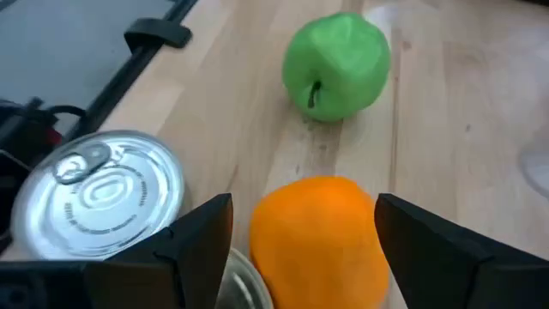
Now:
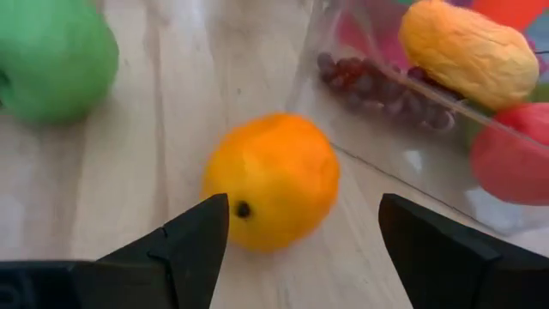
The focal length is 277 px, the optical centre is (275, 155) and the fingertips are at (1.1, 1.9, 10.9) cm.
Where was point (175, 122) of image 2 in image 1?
[407, 143]
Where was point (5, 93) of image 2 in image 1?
[315, 96]
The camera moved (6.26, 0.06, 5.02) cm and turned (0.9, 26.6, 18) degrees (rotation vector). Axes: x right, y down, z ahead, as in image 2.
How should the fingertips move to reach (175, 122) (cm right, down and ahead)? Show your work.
In image 1: (407, 143)
Lens distortion: small
Corrected for the turn = (407, 143) rotated by (-0.9, -26.6, -18) degrees = (263, 131)
Disparity in x = 263 − 175 = 88 px
Pixels from centre = 263 − 275 = -12 px
Depth = (focal length × move right − pixels from centre × move ahead) / disparity = (277 × 6.26 − (-12) × 5.02) / 88 = (1734.02 − (-60.24)) / 88 = 1794.26 / 88 = 20.4 cm
Right of the camera = (x − centre x) × depth / focal length = (175 − 275) × 20.4 / 277 = -7.4 cm
Down from the camera = (y − centre y) × depth / focal length = (122 − 155) × 20.4 / 277 = -2.4 cm
Offset = (right, down, depth) − fingertips = (-7.4, -2.4, 20.4) − (1.1, 1.9, 10.9) = (-8.5, -4.3, 9.5) cm
Would closing now pinch that exact spot? no
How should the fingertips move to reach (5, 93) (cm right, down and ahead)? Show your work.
In image 1: (315, 96)
Lens distortion: small
Corrected for the turn = (315, 96) rotated by (-0.9, -26.6, -18) degrees = (164, 108)
Disparity in x = 164 − 5 = 159 px
Pixels from centre = 164 − 275 = -111 px
Depth = (focal length × move right − pixels from centre × move ahead) / disparity = (277 × 6.26 − (-111) × 5.02) / 159 = (1734.02 − (-557.22)) / 159 = 2291.24 / 159 = 14.4 cm
Right of the camera ≈ -14.2 cm
Down from the camera ≈ -3.2 cm
Offset = (right, down, depth) − fingertips = (-14.2, -3.2, 14.4) − (1.1, 1.9, 10.9) = (-15.3, -5.1, 3.5) cm
Would closing now pinch that exact spot? no
